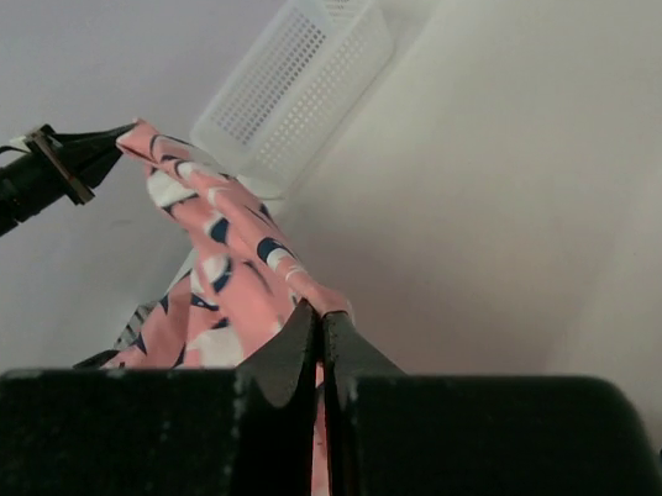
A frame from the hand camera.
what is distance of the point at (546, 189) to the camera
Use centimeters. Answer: Approximately 44.7 centimeters.
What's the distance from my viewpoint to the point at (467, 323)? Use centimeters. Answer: The camera is 44.2 centimeters from the point at (467, 323).
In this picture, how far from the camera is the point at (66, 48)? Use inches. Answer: Roughly 28.9 inches from the viewpoint.
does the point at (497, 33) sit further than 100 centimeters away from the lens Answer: nope
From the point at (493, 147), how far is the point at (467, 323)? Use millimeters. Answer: Best guess: 195 millimeters.
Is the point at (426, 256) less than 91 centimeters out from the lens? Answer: yep
